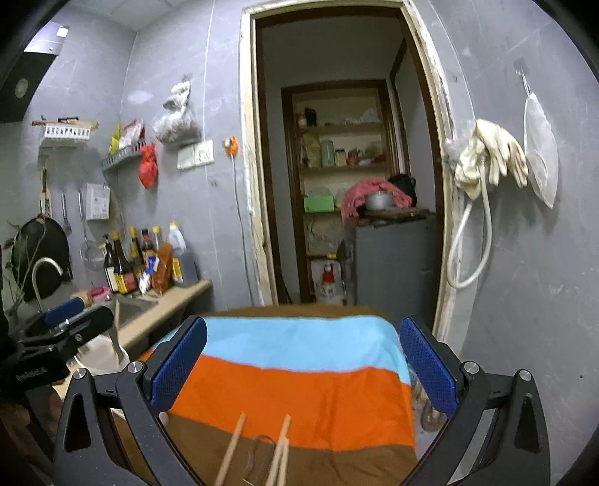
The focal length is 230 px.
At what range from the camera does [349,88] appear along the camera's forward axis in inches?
64.48

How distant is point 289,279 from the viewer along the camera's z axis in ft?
7.120

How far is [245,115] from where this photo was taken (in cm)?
71.4

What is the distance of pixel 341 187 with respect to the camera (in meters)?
2.010

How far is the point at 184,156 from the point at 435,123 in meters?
0.975

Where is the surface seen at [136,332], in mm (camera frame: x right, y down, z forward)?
(-460, 226, 492)

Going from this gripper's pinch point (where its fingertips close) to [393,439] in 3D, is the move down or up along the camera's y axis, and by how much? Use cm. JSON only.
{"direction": "down", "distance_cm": 21.4}

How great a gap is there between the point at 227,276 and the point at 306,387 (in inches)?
24.97

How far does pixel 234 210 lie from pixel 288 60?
184.8cm

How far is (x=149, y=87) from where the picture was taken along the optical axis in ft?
2.355

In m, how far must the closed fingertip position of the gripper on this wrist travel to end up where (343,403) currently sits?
0.259

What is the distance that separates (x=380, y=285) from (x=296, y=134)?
148.3cm

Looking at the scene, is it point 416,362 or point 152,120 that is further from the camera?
point 152,120

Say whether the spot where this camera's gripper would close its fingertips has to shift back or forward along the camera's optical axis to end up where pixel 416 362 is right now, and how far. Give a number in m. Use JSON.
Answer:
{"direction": "back", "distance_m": 0.042}

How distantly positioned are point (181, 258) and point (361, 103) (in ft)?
6.539

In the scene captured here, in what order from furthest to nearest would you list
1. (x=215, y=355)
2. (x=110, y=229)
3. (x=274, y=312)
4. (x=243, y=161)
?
(x=110, y=229), (x=243, y=161), (x=274, y=312), (x=215, y=355)

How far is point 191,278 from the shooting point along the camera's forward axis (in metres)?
0.828

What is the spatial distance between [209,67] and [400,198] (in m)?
1.429

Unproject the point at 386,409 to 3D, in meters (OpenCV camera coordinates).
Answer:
(0.126, 0.233, 0.266)

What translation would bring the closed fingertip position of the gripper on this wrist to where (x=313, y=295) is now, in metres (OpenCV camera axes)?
(0.123, 0.377, 2.059)

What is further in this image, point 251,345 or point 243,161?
point 243,161

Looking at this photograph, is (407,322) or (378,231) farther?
(378,231)

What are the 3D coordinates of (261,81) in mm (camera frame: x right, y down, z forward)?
(-166, -724, 768)

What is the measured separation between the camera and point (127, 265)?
2.465ft

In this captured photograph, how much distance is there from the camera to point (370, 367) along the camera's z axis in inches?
13.82

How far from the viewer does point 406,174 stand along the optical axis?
162.2 centimetres

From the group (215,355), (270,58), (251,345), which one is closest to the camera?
(215,355)
